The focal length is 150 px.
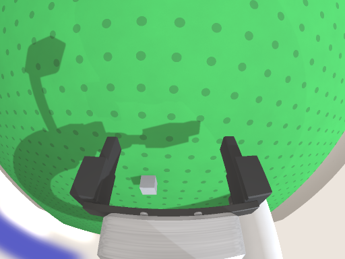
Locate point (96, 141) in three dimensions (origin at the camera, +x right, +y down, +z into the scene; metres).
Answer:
(-0.105, 0.016, 0.191)

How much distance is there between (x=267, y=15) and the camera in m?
0.095

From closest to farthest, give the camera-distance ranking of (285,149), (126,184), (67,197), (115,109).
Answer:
(115,109), (285,149), (126,184), (67,197)

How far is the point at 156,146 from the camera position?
0.646 ft

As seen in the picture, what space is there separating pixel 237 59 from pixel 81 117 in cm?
18.8

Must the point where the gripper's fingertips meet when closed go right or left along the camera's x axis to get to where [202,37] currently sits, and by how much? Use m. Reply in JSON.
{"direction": "right", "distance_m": 0.028}

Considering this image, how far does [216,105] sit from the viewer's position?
6.27 inches

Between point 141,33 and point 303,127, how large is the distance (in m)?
0.256

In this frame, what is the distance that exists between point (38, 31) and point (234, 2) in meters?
0.202

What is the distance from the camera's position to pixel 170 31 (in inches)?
4.44

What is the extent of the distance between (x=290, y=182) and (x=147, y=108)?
38.8 centimetres

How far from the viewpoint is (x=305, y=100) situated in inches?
5.87

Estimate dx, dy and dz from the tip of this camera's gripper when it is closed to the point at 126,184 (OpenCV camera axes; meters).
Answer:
(-0.082, 0.087, 0.112)

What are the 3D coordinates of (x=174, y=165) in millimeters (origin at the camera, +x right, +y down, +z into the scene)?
(4, 54, 222)

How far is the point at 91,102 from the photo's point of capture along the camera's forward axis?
15.5 centimetres

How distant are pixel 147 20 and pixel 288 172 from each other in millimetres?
362

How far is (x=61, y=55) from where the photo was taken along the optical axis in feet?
0.385

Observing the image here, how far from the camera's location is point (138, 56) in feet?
0.416

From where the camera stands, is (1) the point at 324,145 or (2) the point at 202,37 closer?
(2) the point at 202,37

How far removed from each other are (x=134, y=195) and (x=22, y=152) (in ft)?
0.922

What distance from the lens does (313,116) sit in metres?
0.165

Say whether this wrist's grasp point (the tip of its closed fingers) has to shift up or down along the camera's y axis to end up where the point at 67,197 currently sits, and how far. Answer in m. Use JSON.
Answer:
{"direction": "down", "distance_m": 0.182}

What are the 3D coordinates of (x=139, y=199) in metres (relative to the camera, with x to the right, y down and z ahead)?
(-0.070, 0.151, 0.298)

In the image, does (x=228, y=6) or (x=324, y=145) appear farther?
(x=324, y=145)

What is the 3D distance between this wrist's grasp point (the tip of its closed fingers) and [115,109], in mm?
74

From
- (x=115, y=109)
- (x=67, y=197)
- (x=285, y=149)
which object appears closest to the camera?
(x=115, y=109)

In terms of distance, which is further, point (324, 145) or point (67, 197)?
point (67, 197)
